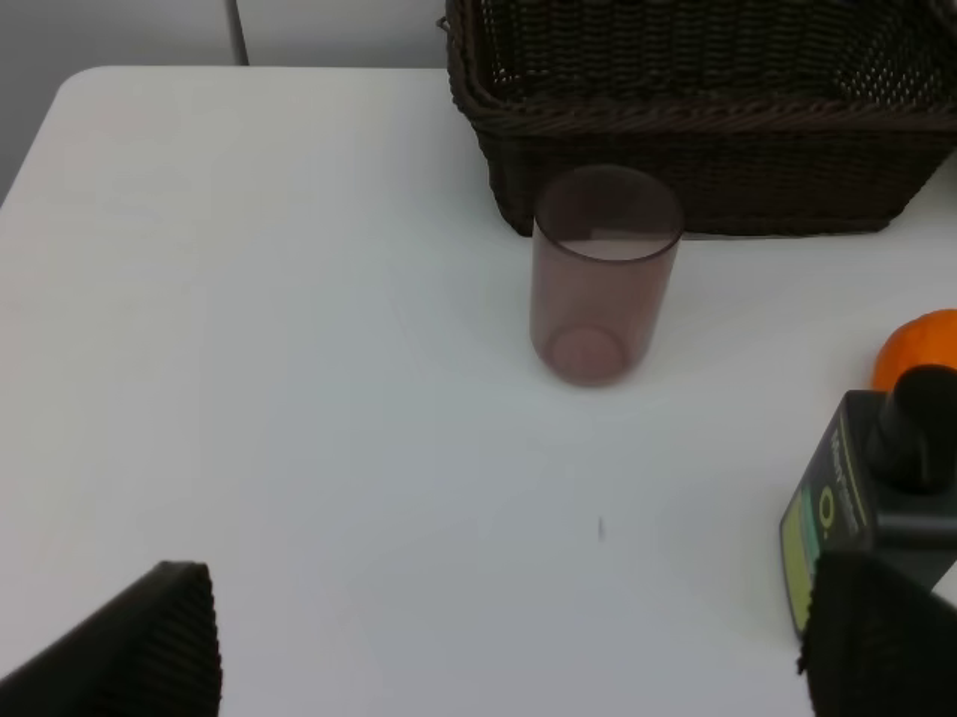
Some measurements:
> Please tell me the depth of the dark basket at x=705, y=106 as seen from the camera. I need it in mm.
That's 460 mm.
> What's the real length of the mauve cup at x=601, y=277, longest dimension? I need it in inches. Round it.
Maybe 4 in.
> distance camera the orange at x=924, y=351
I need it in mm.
I'd estimate 430 mm.
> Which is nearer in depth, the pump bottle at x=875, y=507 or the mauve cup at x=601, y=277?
The pump bottle, it seems.
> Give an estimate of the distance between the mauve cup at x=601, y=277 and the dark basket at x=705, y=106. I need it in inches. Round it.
Close to 5 in.
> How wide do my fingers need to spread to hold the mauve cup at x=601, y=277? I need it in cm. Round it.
That'd be about 6 cm.
